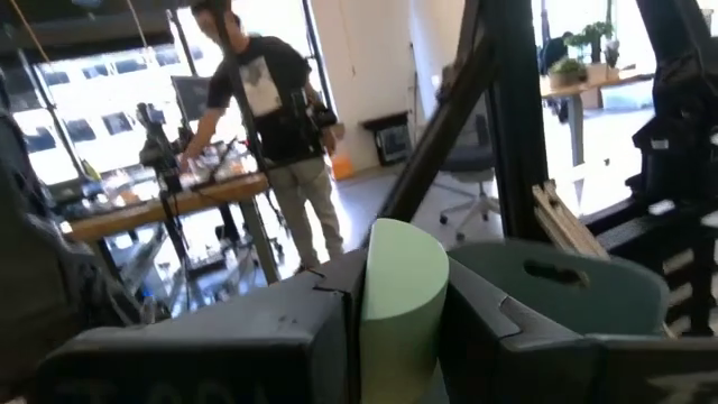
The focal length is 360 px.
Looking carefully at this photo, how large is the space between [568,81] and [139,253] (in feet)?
11.518

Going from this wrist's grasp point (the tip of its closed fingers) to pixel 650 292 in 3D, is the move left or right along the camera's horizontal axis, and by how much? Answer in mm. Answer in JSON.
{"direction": "right", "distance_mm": 150}

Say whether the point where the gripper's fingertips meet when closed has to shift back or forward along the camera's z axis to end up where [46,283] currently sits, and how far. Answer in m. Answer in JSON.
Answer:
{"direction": "forward", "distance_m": 0.089}

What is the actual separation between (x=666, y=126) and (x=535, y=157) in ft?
0.741

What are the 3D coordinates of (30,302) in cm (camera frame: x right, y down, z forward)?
(-17.9, 5.2, 19.5)

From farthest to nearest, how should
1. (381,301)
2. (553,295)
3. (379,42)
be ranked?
(379,42)
(553,295)
(381,301)

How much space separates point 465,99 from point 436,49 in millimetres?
3877

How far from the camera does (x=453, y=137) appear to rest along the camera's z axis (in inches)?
10.72

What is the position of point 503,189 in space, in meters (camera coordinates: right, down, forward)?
(0.120, -0.014, 0.309)

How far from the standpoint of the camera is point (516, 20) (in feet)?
0.856

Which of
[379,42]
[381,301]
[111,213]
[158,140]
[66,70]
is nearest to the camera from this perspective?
[381,301]

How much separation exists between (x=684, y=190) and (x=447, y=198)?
2.788 m

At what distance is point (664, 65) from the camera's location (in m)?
0.396

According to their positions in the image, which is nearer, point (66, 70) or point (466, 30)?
point (466, 30)

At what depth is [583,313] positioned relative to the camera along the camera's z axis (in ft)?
0.793

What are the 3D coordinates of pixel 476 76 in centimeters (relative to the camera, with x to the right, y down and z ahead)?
(8.4, -9.5, 26.8)

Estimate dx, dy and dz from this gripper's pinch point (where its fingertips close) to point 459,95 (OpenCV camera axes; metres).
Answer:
(0.062, -0.100, 0.159)

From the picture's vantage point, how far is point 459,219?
8.906ft

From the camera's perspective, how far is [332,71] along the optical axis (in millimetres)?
4134

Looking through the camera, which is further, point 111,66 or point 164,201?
point 111,66

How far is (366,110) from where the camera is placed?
4357 millimetres

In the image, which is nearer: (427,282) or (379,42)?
(427,282)

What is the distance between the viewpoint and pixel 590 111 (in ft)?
13.467

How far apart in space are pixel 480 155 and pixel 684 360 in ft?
7.994

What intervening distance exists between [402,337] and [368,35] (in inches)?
179.07

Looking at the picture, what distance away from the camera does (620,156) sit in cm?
332.1

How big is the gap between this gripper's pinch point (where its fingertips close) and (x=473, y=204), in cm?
269.9
